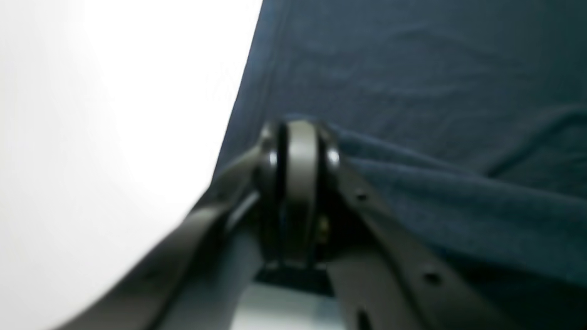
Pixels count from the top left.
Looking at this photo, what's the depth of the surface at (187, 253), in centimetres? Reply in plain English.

Relative to the camera, the surface at (187, 253) sits at a depth of 6.5 centimetres.

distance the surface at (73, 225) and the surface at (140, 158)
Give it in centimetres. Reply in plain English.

The surface at (73, 225) and the surface at (140, 158) sit about 4.9 centimetres from each other.

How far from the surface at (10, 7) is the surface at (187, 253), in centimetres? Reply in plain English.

Measured in 3D, the distance from the surface at (187, 253) to the surface at (10, 7) is 23.6 centimetres.

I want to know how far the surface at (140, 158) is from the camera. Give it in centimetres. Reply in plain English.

The camera is separated from the surface at (140, 158) by 19.6 centimetres.

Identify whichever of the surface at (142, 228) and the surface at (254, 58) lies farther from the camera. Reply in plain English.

Between the surface at (254, 58) and the surface at (142, 228), the one that lies farther from the camera is the surface at (254, 58).

